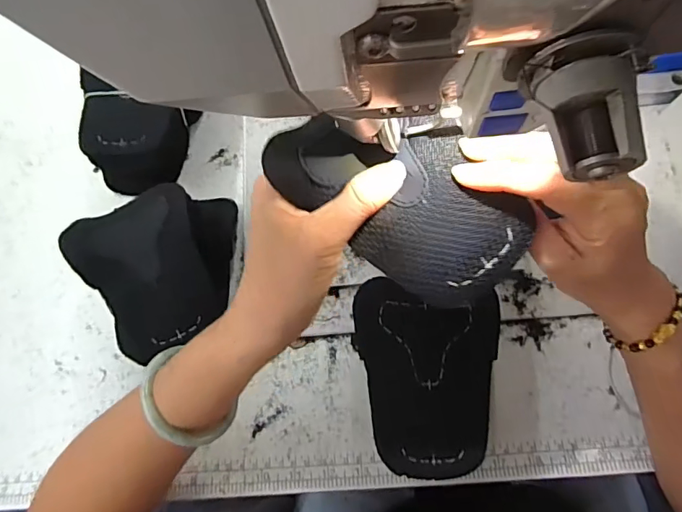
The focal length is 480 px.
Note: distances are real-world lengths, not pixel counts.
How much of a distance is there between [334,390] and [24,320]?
29.2 centimetres

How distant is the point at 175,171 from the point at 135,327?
158mm

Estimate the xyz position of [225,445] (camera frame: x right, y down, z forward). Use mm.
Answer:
(-90, 148, 398)

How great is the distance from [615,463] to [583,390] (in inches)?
2.05

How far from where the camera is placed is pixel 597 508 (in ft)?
1.71

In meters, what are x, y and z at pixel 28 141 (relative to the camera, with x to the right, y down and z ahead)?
(-0.326, -0.121, 0.513)

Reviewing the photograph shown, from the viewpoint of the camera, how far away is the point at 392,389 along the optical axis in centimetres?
35.2

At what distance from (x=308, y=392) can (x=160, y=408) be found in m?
0.14

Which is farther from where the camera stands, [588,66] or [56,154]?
[56,154]

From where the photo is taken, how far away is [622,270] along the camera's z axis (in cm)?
23.7

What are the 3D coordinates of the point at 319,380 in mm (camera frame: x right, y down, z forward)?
(-16, 101, 406)

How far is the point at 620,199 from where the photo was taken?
220mm

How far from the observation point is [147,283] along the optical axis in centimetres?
38.8

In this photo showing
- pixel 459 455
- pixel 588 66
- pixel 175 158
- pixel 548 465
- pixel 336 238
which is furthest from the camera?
pixel 175 158

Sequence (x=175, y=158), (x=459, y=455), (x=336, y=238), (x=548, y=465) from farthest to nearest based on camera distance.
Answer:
1. (x=175, y=158)
2. (x=548, y=465)
3. (x=459, y=455)
4. (x=336, y=238)

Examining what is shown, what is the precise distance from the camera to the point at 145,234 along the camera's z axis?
14.94 inches

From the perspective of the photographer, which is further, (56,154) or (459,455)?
(56,154)

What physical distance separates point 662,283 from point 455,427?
0.531 ft

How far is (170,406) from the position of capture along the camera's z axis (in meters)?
0.28

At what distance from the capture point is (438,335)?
0.35 m

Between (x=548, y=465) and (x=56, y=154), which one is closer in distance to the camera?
(x=548, y=465)

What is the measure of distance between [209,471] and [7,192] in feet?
1.12

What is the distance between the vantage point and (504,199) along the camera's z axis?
0.24m
